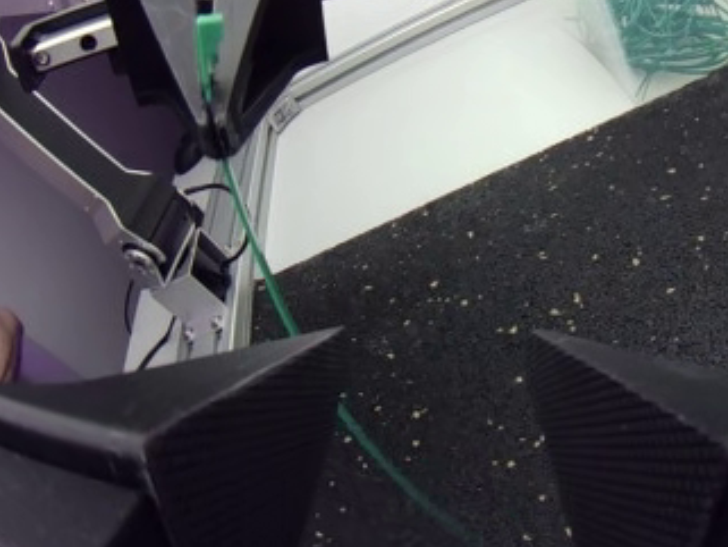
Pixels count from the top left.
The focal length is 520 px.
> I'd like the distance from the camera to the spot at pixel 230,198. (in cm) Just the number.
64.0
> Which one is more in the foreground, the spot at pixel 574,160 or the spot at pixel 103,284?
spot at pixel 574,160
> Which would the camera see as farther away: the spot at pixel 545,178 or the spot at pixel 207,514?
spot at pixel 545,178
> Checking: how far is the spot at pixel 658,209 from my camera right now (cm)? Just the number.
34.0
